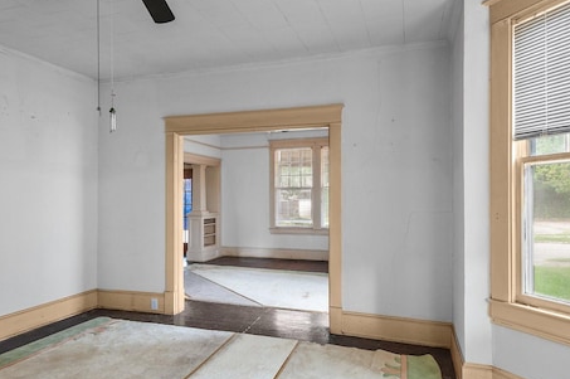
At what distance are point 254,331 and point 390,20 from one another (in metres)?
3.12

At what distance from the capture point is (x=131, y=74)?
429 centimetres

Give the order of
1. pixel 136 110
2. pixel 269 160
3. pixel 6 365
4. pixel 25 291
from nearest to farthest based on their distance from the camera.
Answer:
pixel 6 365 → pixel 25 291 → pixel 136 110 → pixel 269 160

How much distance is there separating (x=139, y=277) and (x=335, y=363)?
102 inches

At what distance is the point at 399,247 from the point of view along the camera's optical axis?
3.35 m

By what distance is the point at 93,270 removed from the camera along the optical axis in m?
4.38

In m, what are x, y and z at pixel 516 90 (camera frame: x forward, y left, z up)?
(2.28, -1.48, 0.63)

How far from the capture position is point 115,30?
10.3 feet

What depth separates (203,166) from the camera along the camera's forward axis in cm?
815

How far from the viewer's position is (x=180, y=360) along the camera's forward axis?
2.91 m

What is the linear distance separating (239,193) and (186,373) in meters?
5.63

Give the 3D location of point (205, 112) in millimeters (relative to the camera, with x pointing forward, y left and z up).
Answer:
(4091, 900, 869)

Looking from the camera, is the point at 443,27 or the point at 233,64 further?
the point at 233,64

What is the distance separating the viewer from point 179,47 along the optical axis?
3480mm

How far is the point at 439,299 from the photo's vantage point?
3220mm

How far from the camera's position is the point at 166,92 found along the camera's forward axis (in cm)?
425

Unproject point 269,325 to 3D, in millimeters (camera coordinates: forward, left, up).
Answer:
(3765, 160, -1454)

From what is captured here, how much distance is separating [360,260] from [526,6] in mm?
2337

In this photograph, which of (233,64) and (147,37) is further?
(233,64)

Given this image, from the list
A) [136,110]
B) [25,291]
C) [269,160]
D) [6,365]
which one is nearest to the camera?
[6,365]

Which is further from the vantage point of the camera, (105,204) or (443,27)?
(105,204)

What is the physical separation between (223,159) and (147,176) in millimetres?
4021

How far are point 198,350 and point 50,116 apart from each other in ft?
9.67
